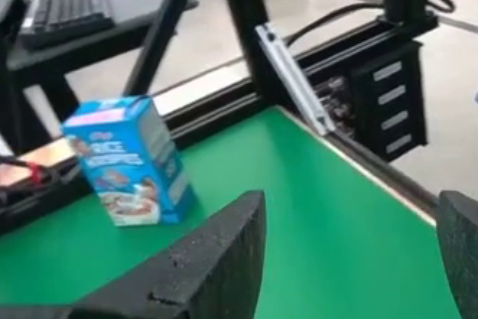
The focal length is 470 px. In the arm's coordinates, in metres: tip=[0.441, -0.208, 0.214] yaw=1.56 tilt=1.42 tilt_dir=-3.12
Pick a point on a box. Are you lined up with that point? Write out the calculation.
Box: pixel (114, 130)
Where the gripper would land if lowered straight down: below the picture
Error right in the picture ≈ -0.198 m
Error up in the picture ≈ 0.258 m
Picture right, in the arm's axes = (cos(yaw), sin(yaw)) = (cos(1.56), sin(1.56)) = (0.011, 1.000)
Picture up, in the arm's axes = (-sin(yaw), cos(yaw)) = (-1.000, 0.011)
Move = error right × picture right + error up × picture up = -0.198 × (0.011, 1.000) + 0.258 × (-1.000, 0.011) = (-0.260, -0.195) m
Target = tip + move = (0.441, -0.208) + (-0.260, -0.195) = (0.181, -0.403) m
Length of the move = √((-0.260)² + (-0.195)²) = 0.325 m
Lined up (within 0.02 m)? 0.325 ≥ 0.02, so no
